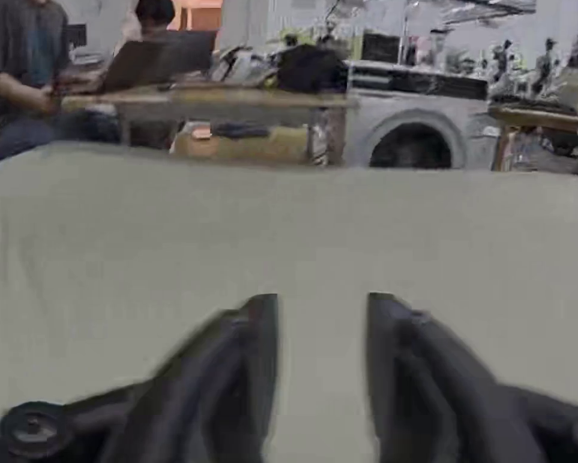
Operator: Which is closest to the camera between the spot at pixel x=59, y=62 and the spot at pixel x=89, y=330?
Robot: The spot at pixel x=89, y=330.
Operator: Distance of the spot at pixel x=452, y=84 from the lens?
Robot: 108.6 cm.
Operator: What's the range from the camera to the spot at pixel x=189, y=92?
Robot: 101.1 cm.
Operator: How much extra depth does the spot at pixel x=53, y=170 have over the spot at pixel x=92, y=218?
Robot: 17.6 cm.
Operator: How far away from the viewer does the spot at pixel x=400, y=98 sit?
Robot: 111.7 cm.
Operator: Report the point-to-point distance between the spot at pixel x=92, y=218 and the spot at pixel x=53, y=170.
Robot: 32.7 cm.
